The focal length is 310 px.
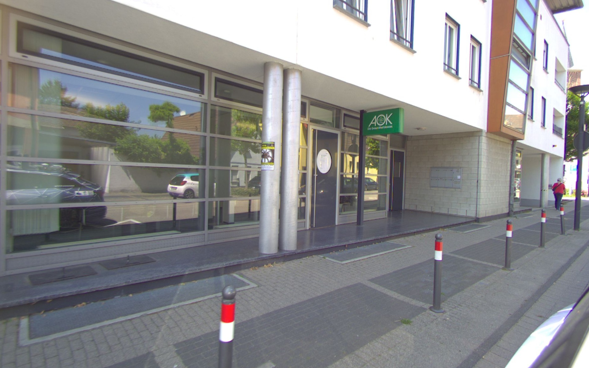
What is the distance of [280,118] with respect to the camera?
4.84m

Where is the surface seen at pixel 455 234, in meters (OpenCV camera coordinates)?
(4.03, 1.23, 7.89)

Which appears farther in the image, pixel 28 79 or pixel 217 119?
pixel 217 119

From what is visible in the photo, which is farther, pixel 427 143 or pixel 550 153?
pixel 550 153

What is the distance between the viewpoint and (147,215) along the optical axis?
489cm

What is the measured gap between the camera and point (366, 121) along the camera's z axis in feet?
25.5

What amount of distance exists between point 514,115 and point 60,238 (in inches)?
580

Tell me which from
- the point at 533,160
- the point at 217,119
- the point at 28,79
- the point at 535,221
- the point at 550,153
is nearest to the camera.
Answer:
the point at 28,79

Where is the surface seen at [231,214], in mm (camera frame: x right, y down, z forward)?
(-1859, 871, 9157)

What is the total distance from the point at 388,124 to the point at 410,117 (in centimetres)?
184

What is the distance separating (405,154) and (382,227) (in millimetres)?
5513

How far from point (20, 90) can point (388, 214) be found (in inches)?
365

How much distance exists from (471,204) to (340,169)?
17.6 feet

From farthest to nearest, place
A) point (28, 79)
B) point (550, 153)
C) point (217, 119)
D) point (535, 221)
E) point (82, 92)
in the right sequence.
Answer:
1. point (550, 153)
2. point (535, 221)
3. point (217, 119)
4. point (82, 92)
5. point (28, 79)

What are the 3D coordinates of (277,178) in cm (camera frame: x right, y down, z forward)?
(-27, -7, 482)

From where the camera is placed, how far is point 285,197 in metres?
5.06

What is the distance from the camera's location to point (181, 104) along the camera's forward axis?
6.79m

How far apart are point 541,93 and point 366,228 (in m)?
13.8

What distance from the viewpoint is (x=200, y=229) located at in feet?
20.6

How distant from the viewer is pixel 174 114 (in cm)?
795

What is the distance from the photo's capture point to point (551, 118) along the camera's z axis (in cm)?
1675

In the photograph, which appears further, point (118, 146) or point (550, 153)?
point (550, 153)

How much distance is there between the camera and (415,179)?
476 inches
